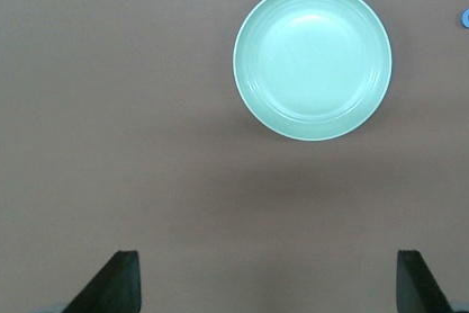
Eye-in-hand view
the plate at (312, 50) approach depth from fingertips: 16.0 inches
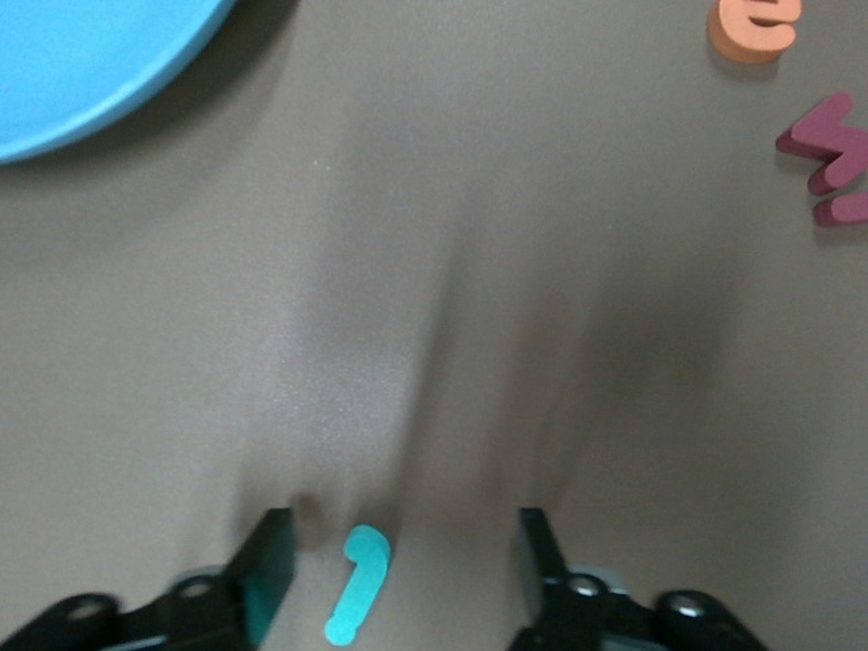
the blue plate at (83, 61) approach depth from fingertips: 0.6 inches
